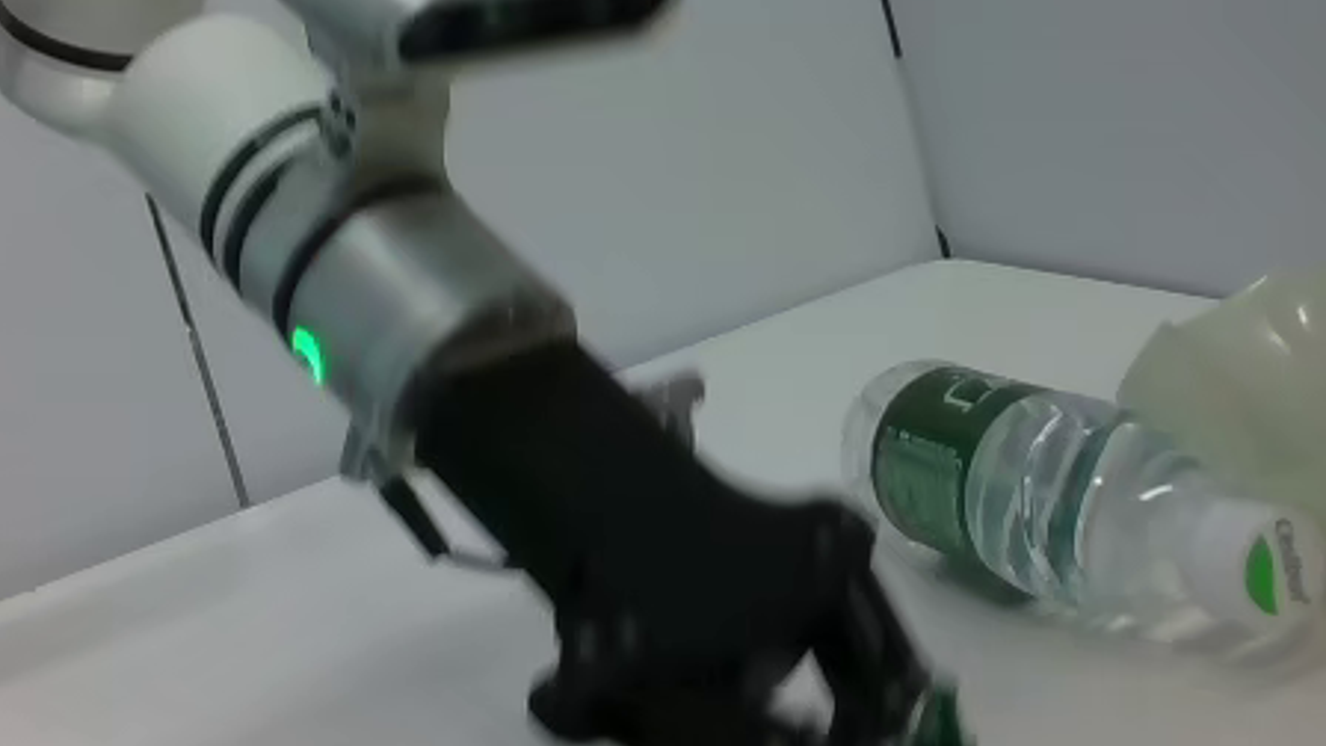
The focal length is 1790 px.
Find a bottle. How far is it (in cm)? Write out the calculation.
Pixel: (1084, 510)
Edges: (1054, 618), (1112, 404)
Span in the image = sqrt((1112 - 1054)**2 + (618 - 404)**2) = 222 px
Physical span ~ 6.2 cm
Distance from the camera = focal length * physical span / span in the image = 1790 * 6.2 / 222 = 50.0 cm
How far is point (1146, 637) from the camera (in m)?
0.499
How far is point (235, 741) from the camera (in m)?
0.593
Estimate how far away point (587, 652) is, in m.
0.385
